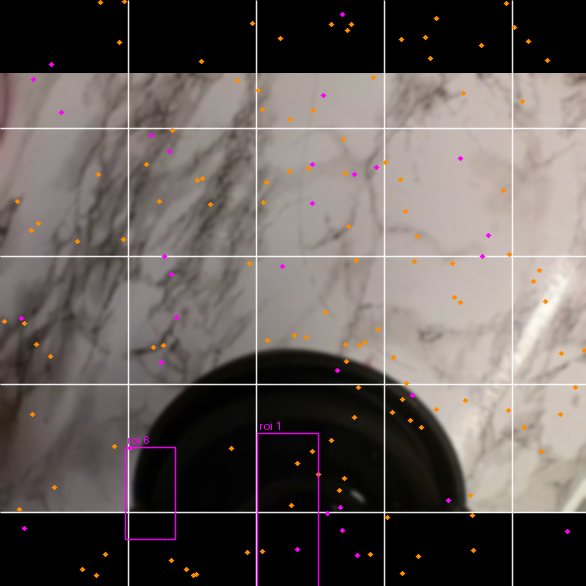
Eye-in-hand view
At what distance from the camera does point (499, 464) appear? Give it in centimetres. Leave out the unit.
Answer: 19.8
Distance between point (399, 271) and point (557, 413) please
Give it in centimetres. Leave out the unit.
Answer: 11.7
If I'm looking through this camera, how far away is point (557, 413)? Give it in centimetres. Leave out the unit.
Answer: 19.8
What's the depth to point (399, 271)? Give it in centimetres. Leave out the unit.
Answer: 21.5
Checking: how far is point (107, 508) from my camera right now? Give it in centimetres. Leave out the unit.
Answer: 21.6
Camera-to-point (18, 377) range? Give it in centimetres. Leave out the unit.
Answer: 23.0
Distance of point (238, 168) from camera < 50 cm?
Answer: Yes.
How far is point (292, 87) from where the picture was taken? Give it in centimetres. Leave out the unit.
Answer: 23.1
